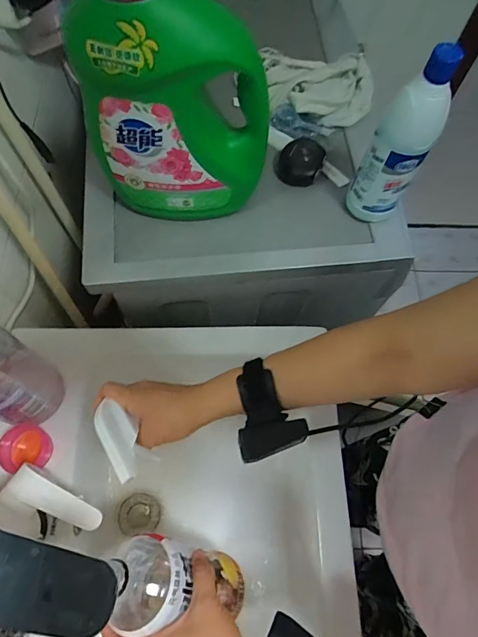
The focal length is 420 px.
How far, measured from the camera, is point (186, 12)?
369 mm

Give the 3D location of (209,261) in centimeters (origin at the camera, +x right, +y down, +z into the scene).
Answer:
(-3.9, -7.6, 55.1)

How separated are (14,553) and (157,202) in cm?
40.9

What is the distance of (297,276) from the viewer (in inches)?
22.66

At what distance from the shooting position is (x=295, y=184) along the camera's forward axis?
606 millimetres

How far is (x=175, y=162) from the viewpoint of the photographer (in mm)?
482

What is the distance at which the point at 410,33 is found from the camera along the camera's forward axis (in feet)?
3.347

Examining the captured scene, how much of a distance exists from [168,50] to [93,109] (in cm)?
12.6

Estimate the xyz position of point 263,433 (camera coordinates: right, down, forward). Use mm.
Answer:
(24, 114, 414)

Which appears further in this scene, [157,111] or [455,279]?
[455,279]

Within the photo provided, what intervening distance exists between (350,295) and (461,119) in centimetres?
108.9

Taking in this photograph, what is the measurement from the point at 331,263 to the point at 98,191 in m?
0.340

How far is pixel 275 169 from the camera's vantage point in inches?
24.31

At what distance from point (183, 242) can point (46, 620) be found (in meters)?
0.418

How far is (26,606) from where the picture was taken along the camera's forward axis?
0.941ft

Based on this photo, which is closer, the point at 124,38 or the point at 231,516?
the point at 124,38

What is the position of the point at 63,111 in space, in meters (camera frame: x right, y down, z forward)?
(-0.320, -0.378, 0.759)

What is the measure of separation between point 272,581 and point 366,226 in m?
0.506

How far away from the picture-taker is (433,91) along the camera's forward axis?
16.44 inches

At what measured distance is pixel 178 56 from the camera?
37.6 cm

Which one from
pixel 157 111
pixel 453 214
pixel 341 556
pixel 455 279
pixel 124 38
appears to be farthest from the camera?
pixel 453 214

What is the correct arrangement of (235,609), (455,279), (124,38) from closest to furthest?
(124,38), (235,609), (455,279)

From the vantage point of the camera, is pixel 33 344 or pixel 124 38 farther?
pixel 33 344
